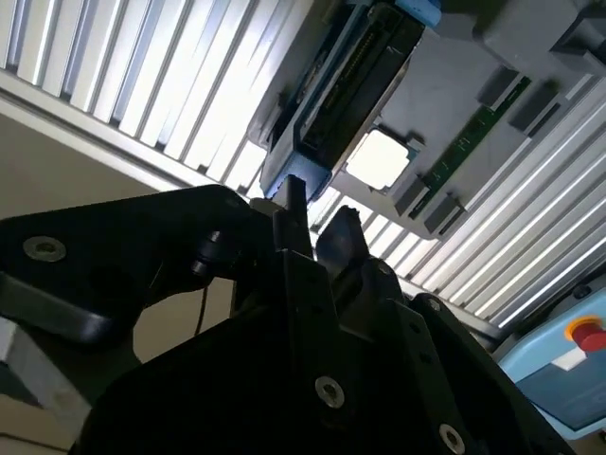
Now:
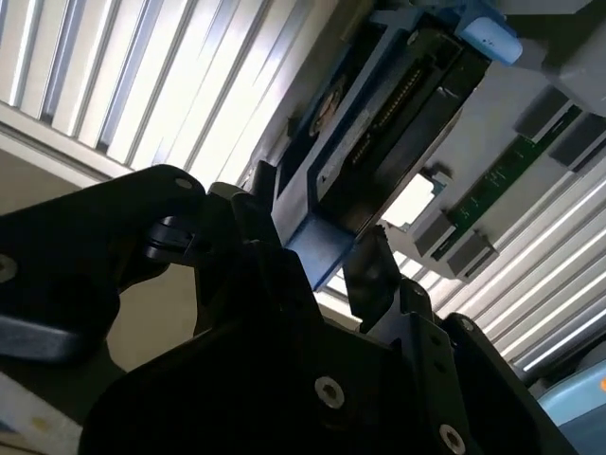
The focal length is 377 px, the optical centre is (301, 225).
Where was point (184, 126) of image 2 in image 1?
[187, 102]
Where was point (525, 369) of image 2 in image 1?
[499, 326]
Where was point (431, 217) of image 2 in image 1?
[407, 181]
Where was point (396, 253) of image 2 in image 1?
[378, 218]
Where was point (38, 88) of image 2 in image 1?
[57, 70]
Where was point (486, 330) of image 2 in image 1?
[463, 289]
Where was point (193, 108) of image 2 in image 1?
[196, 86]
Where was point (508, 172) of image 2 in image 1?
[472, 138]
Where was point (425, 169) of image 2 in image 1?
[400, 136]
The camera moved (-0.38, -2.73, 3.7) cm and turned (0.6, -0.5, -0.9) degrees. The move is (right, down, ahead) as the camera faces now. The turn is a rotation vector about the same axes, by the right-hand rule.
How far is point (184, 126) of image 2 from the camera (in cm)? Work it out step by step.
Same point in image 1: (187, 102)
Lens distortion: small
Corrected for the turn = (187, 102) rotated by (-0.6, 0.5, 0.9) degrees = (193, 105)
Shift in y = 105 - 126 = -21 px
Pixels from centre = 105 - 225 = -120 px
Depth = (focal length * move down - pixels from centre * move ahead) / shift = (377 * (-2.73) - (-120) * 3.7) / (-21) = (-1029.21 - (-444)) / (-21) = -585.21 / (-21) = 27.9 cm
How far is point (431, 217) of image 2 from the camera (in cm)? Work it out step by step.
Same point in image 1: (407, 181)
Lens distortion: small
Corrected for the turn = (407, 181) rotated by (-0.6, 0.5, 0.9) degrees = (411, 187)
Shift in y = 187 - 217 = -30 px
Pixels from centre = 187 - 225 = -38 px
Depth = (focal length * move down - pixels from centre * move ahead) / shift = (377 * (-2.73) - (-38) * 3.7) / (-30) = (-1029.21 - (-140.6)) / (-30) = -888.61 / (-30) = 29.6 cm
